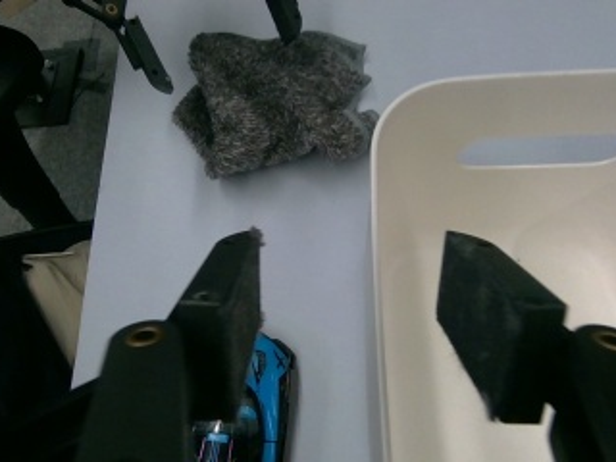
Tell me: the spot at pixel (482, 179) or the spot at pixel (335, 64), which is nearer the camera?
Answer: Out of the spot at pixel (482, 179) and the spot at pixel (335, 64), closest to the camera is the spot at pixel (482, 179).
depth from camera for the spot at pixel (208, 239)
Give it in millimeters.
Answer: Relative to the camera, the spot at pixel (208, 239) sits at a depth of 302 mm.
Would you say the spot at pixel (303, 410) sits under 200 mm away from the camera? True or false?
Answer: False.
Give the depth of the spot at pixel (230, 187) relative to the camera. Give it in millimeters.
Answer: The distance between the lens and the spot at pixel (230, 187) is 318 mm.
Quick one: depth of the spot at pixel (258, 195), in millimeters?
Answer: The camera is separated from the spot at pixel (258, 195) by 314 mm.
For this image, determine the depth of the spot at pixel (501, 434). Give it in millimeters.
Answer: The range from the camera to the spot at pixel (501, 434) is 238 mm.
